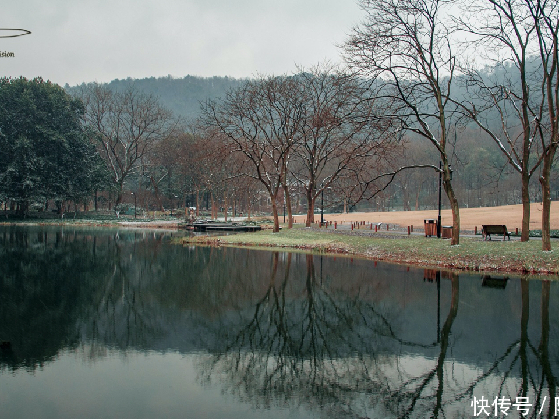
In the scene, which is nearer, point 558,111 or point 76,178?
point 558,111

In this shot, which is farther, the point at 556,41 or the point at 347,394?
the point at 556,41

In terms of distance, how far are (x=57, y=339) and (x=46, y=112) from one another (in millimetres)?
60778

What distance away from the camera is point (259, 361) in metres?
8.53

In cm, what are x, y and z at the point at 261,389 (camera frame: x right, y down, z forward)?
(-28, 284, 732)

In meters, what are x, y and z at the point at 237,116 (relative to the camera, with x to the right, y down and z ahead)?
(-3.86, -8.65, 43.32)

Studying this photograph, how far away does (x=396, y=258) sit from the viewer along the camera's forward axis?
23.3m

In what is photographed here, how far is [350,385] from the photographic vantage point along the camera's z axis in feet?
24.3

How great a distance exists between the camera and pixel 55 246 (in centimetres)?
2993

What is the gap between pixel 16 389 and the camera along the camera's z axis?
726cm

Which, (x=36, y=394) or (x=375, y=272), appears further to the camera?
(x=375, y=272)

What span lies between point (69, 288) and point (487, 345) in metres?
12.7

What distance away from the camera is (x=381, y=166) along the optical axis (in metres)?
28.9

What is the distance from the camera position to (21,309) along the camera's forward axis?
12354 mm

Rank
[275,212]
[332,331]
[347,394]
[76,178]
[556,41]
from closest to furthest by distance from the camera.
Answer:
[347,394], [332,331], [556,41], [275,212], [76,178]

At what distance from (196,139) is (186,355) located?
2473 inches

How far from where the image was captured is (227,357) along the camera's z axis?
28.7 ft

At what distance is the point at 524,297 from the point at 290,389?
9754 millimetres

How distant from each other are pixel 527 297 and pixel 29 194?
198 feet

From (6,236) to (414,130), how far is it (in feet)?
107

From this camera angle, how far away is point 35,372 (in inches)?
311

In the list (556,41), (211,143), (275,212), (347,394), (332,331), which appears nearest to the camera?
(347,394)

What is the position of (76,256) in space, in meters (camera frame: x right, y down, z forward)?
(-10.71, 2.48, 24.77)
